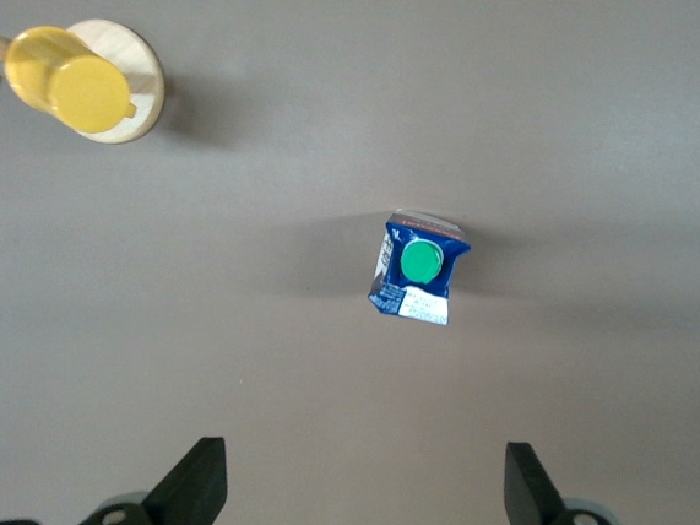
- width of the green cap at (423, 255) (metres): 0.030
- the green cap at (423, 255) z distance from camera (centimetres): 36.2
